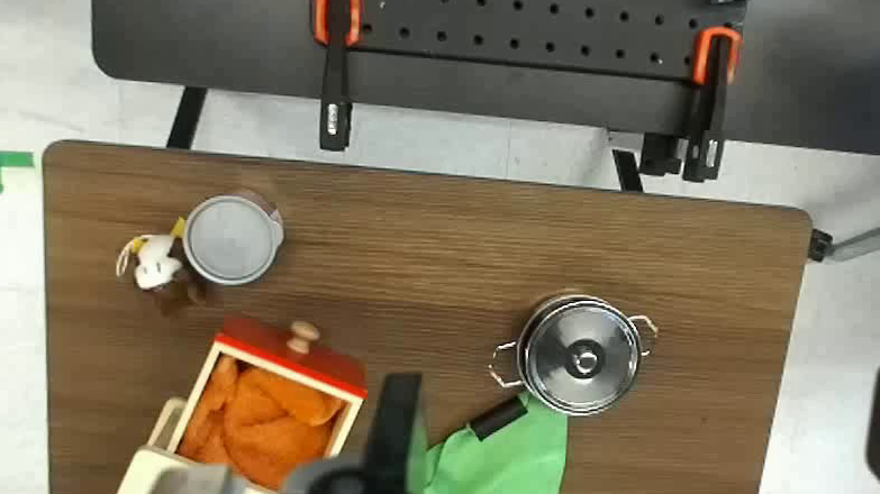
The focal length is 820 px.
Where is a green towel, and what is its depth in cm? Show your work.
Location: (493, 476)
Edges: (442, 443), (560, 482)
Span in pixels = √((560 - 442)² + (482 - 443)²) = 124 px
Physical span ≈ 11.0 cm
Distance = focal length × physical span / span in pixels = 820 × 11.0 / 124 = 72.7 cm
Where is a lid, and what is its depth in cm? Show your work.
Location: (234, 232)
Edges: (188, 220), (271, 260)
Span in pixels = √((271 - 188)² + (260 - 220)²) = 92 px
Physical span ≈ 6.5 cm
Distance = focal length × physical span / span in pixels = 820 × 6.5 / 92 = 57.9 cm
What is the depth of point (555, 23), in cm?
57.4
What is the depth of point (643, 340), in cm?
73.2
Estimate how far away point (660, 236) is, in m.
0.708
